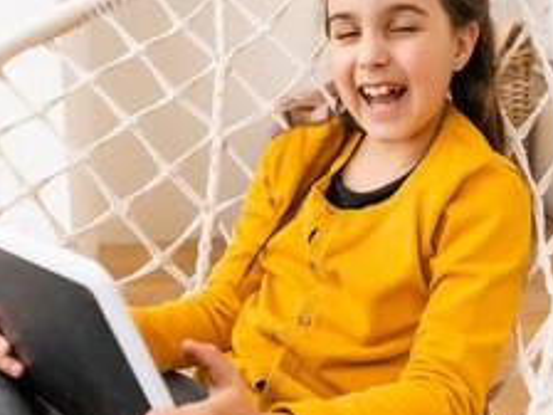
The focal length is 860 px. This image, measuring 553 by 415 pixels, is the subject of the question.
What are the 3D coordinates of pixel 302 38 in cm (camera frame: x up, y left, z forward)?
(37, -6, 187)

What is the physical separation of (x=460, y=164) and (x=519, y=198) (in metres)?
0.06

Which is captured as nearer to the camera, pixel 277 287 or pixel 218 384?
pixel 218 384

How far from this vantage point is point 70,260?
0.48 m

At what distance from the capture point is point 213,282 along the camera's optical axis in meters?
0.86

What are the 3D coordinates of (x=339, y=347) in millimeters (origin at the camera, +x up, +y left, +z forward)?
(-114, -54, 727)

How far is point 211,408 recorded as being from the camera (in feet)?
1.60

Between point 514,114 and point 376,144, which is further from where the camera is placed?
point 514,114

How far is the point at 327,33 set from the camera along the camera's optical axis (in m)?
0.81

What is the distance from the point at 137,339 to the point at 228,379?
12 centimetres

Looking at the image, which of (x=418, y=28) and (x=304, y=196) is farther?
(x=304, y=196)

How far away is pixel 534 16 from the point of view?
79 centimetres

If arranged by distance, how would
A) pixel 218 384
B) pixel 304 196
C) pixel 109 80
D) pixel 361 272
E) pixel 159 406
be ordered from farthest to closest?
pixel 109 80 → pixel 304 196 → pixel 361 272 → pixel 218 384 → pixel 159 406

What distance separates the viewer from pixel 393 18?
0.73 meters

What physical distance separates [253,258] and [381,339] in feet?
0.60

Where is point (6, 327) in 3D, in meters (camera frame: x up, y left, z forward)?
(-0.08, 0.18, 0.63)

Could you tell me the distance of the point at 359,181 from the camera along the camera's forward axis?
80 cm

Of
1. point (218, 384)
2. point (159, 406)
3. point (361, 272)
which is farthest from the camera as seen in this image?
point (361, 272)

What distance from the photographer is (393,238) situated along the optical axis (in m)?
0.72

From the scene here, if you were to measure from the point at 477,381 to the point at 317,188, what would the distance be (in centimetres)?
25

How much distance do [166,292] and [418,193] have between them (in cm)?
95

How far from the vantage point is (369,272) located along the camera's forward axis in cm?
72

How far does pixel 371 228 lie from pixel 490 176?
111 mm
